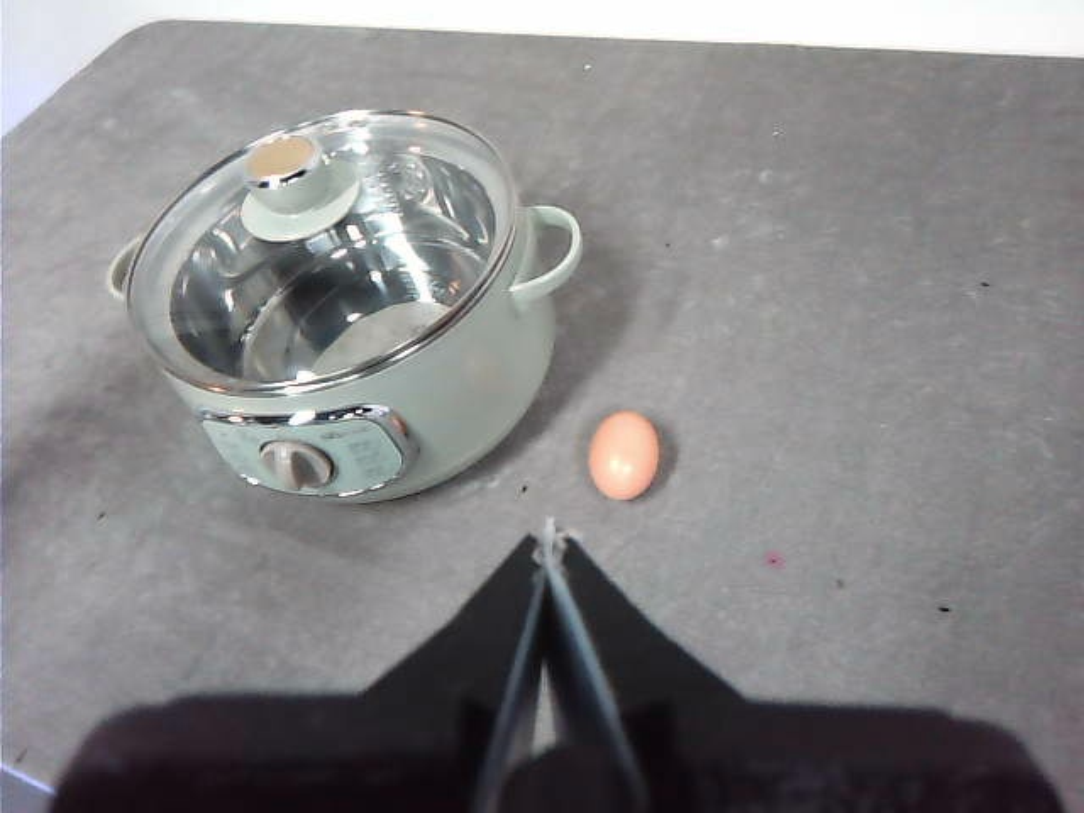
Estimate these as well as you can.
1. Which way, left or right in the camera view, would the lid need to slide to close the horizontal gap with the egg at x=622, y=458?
right
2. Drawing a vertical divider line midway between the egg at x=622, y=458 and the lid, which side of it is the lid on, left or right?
left
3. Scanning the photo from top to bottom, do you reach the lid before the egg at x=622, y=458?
yes
